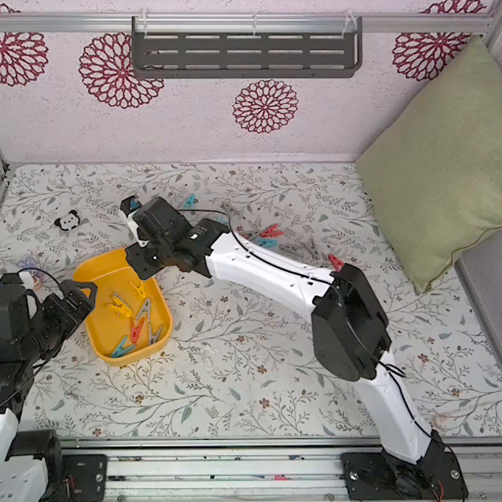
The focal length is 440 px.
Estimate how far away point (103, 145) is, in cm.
123.7
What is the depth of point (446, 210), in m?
0.895
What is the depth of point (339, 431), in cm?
81.1
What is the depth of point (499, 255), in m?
0.973
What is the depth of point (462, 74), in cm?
95.1
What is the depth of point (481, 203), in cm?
84.8
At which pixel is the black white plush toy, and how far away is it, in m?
(66, 222), 1.090 m
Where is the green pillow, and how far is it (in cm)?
(472, 154), 86.5 cm
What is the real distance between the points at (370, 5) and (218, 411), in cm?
89.3
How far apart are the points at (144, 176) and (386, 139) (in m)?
0.647
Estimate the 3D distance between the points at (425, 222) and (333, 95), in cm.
39.7
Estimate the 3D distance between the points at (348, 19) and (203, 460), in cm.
91.3
